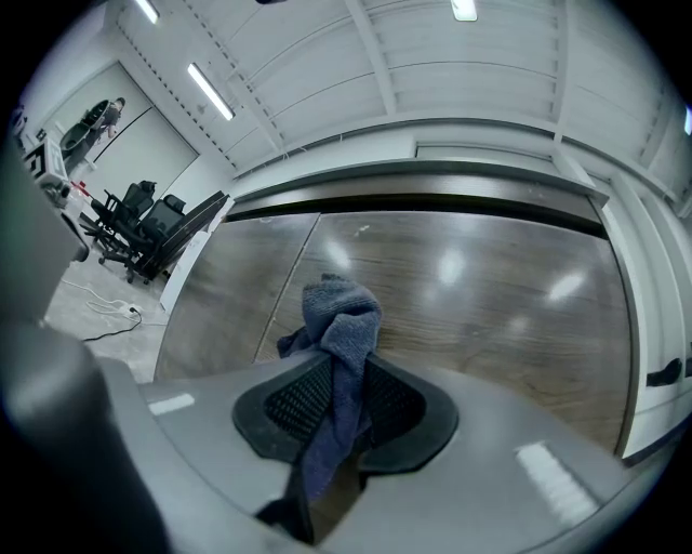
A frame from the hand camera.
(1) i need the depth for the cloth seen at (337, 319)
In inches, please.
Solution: 3.9 in
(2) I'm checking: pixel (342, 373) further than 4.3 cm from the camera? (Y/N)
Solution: Y
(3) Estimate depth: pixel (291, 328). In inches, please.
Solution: 5.7 in
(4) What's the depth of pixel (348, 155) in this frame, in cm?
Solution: 145.8 cm
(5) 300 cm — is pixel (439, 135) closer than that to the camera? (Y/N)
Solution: Y
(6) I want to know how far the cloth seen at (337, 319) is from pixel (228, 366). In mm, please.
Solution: 171 mm
